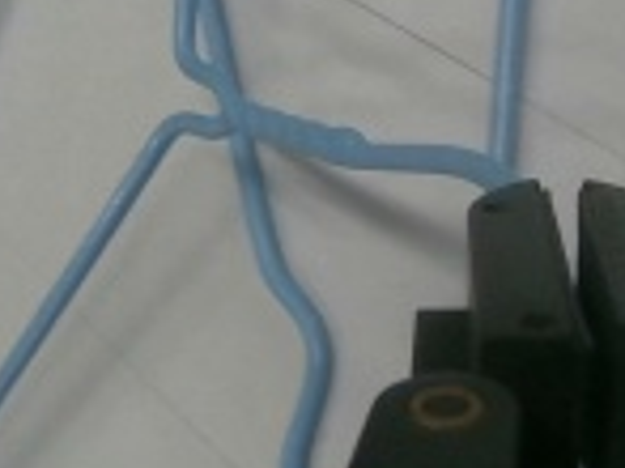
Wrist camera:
<question>please estimate depth for the spot at (x=316, y=223)
In meters, please. No need to be exact. Tell me briefly.</question>
<answer>0.19 m from the camera.</answer>
<question>What's the distance to the spot at (x=142, y=104) from the camera position in meters? No need to be exact. Tell me briefly.</question>
<answer>Roughly 0.22 m from the viewpoint.</answer>
<question>Find the distance between the spot at (x=197, y=40) and the camera. In meters, please. No need to be exact. Tell me briefly.</question>
<answer>0.21 m from the camera.</answer>
<question>how far away is the spot at (x=240, y=414) from the camera in this shot
In meters, please. No need to be exact. Tell me briefly.</question>
<answer>It's 0.19 m away.</answer>
<question>please estimate depth for the spot at (x=303, y=282)
In meters, please. No need to be exact. Tell me briefly.</question>
<answer>Depth: 0.19 m.</answer>
<question>What is the Euclidean distance between the spot at (x=240, y=414) and the spot at (x=316, y=223) in meters? No need to be exact. Tell me briefly.</question>
<answer>About 0.04 m.</answer>
